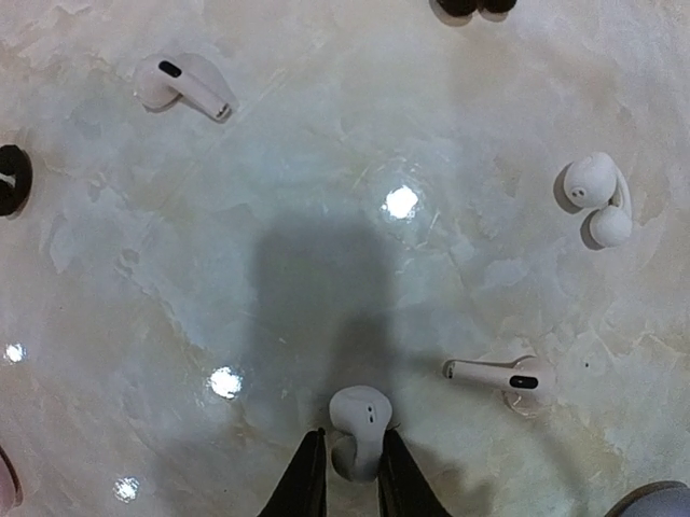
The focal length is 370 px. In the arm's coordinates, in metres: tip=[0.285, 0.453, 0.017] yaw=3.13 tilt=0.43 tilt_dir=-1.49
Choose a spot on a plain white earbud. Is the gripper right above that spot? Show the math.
Plain white earbud: pixel (361, 411)
Going straight down, the gripper lands at: (351, 446)
Error right in the image ≈ 0.003 m
Error up in the image ≈ 0.011 m
Image right, in the arm's axes = (cos(yaw), sin(yaw)) = (cos(3.13), sin(3.13)) = (-1.000, 0.012)
Image up, in the arm's axes = (-sin(yaw), cos(yaw)) = (-0.012, -1.000)
Move = error right * image right + error up * image up = 0.003 * (-1.000, 0.012) + 0.011 * (-0.012, -1.000) = (-0.003, -0.011) m
Target = tip + move = (0.285, 0.453) + (-0.003, -0.011) = (0.282, 0.442) m
Length of the move = sqrt((-0.003)^2 + (-0.011)^2) = 0.011 m
Lined up (within 0.02 m)? 0.011 < 0.02, so yes
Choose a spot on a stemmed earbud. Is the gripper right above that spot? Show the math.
Stemmed earbud: pixel (183, 84)
Going straight down, the gripper lands at: (351, 446)
Error right in the image ≈ -0.044 m
Error up in the image ≈ 0.101 m
Image right, in the arm's axes = (cos(yaw), sin(yaw)) = (cos(3.13), sin(3.13)) = (-1.000, 0.012)
Image up, in the arm's axes = (-sin(yaw), cos(yaw)) = (-0.012, -1.000)
Move = error right * image right + error up * image up = -0.044 * (-1.000, 0.012) + 0.101 * (-0.012, -1.000) = (0.043, -0.102) m
Target = tip + move = (0.285, 0.453) + (0.043, -0.102) = (0.328, 0.351) m
Length of the move = sqrt(0.043^2 + (-0.102)^2) = 0.111 m
Lined up (within 0.02 m)? 0.111 >= 0.02, so no
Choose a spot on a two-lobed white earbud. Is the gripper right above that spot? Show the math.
Two-lobed white earbud: pixel (598, 199)
Going straight down, the gripper lands at: (351, 446)
Error right in the image ≈ 0.069 m
Error up in the image ≈ 0.067 m
Image right, in the arm's axes = (cos(yaw), sin(yaw)) = (cos(3.13), sin(3.13)) = (-1.000, 0.012)
Image up, in the arm's axes = (-sin(yaw), cos(yaw)) = (-0.012, -1.000)
Move = error right * image right + error up * image up = 0.069 * (-1.000, 0.012) + 0.067 * (-0.012, -1.000) = (-0.070, -0.066) m
Target = tip + move = (0.285, 0.453) + (-0.070, -0.066) = (0.215, 0.387) m
Length of the move = sqrt((-0.070)^2 + (-0.066)^2) = 0.096 m
Lined up (within 0.02 m)? 0.096 >= 0.02, so no
